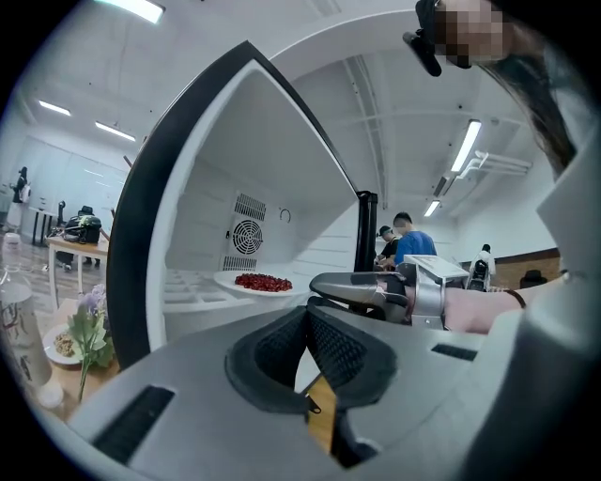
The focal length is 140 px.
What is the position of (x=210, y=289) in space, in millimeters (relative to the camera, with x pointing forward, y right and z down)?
(143, -106, 58)

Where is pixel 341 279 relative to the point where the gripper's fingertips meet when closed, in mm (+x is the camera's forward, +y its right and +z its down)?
(44, 37, -8)

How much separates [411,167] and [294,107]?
156.33 inches

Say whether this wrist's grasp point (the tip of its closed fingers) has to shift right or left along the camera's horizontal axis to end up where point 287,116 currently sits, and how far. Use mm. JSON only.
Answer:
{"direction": "left", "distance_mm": 26}

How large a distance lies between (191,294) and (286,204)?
34.7 cm

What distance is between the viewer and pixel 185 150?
0.060 m

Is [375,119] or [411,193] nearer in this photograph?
[375,119]

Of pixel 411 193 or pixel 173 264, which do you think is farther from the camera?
pixel 411 193

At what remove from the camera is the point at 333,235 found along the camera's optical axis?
38.6 centimetres

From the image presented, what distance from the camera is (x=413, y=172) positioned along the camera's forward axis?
109.41 inches

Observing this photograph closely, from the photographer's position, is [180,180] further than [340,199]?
No

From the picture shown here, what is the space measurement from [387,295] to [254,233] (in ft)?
0.983

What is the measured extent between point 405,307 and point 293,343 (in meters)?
0.113

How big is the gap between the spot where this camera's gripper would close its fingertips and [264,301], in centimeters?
6.7

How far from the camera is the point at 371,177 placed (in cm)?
337.2

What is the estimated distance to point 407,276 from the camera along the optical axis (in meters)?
0.129

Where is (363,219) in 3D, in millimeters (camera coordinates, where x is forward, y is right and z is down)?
(365, 169, -55)

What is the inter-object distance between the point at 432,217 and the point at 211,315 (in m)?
6.422

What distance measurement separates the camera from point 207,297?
0.391ft

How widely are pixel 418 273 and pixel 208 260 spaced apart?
33.3cm

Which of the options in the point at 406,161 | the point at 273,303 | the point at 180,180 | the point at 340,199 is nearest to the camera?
the point at 180,180

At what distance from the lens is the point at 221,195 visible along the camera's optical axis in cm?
26.6

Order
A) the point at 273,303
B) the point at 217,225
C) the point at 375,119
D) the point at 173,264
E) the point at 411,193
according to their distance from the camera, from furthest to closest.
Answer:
the point at 411,193 → the point at 375,119 → the point at 217,225 → the point at 173,264 → the point at 273,303

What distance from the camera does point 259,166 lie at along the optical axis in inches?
10.04

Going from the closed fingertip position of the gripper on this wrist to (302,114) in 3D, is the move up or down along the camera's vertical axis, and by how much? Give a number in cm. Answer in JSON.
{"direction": "up", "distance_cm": 21.3}

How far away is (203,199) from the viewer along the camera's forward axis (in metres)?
0.235

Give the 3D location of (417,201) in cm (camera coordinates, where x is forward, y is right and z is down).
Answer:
(391.3, 389.6, -128.8)
